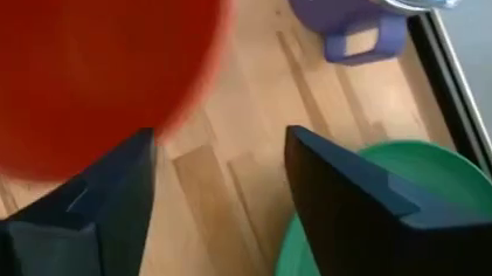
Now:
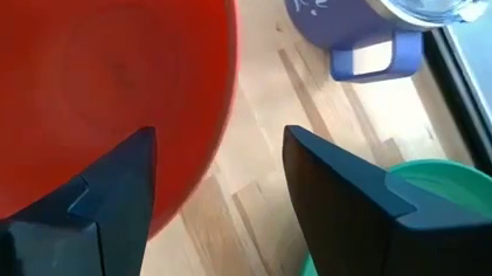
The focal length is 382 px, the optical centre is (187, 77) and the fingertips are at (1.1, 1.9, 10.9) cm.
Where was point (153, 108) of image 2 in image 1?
[158, 73]
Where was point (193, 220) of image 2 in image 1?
[188, 180]
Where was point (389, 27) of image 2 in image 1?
[376, 10]
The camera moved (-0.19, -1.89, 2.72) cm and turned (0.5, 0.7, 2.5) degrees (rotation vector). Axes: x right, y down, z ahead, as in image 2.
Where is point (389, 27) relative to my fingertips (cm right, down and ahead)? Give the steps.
Match in image 1: (376, 10)
Lens distortion: small
Without the rotation = (376, 10) rotated by (-0.5, -0.7, -2.5) degrees = (367, 6)
Shift in x = 367 − 389 = -22 px
Pixels from centre = 367 − 187 = 180 px
Depth = (focal length × move right − pixels from centre × move ahead) ÷ shift = (382 × (-0.19) − 180 × 2.72) ÷ (-22) = (-72.58 − 489.6) ÷ (-22) = -562.18 ÷ (-22) = 25.6 cm
Right of the camera ≈ 13.7 cm
Down from the camera ≈ -3.4 cm
Offset = (right, down, depth) − fingertips = (13.7, -3.4, 25.6) − (1.1, 1.9, 10.9) = (12.6, -5.3, 14.7) cm
If I closed now, would that point be between the fingertips? no
